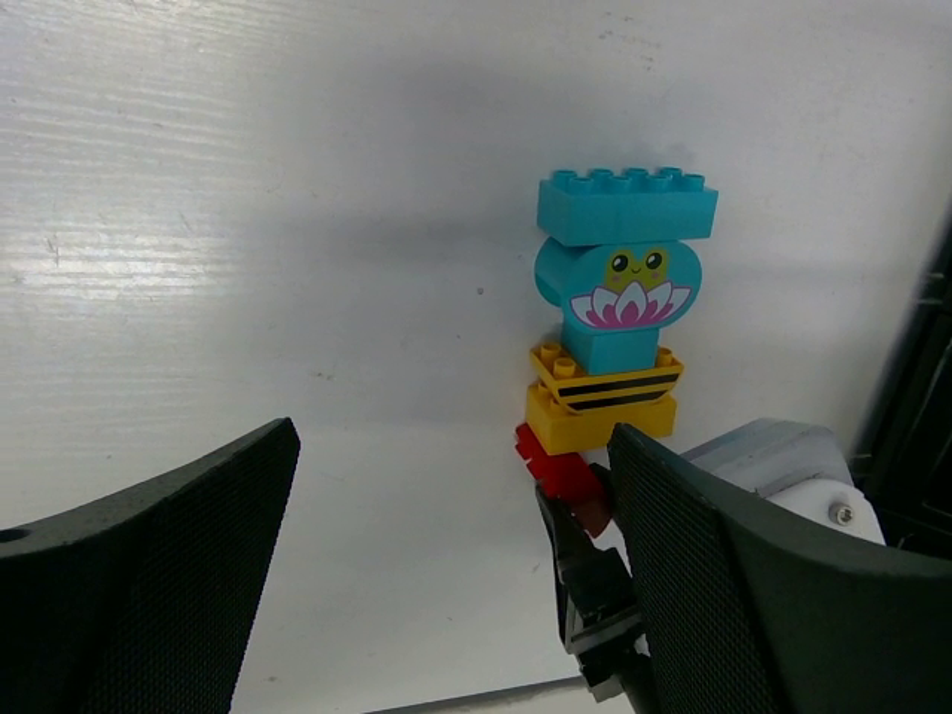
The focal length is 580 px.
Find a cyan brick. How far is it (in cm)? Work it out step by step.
Position in the image: (625, 206)
Endpoints: (537, 207), (716, 207)
Apparent size = 716 - 537 = 179 px
Real size ≈ 6.9 cm
Distance from the camera = focal length * real size / apparent size = 580 * 6.9 / 179 = 22.4 cm
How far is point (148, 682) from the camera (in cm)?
8.3
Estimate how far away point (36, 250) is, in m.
0.199
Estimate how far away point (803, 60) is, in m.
0.240
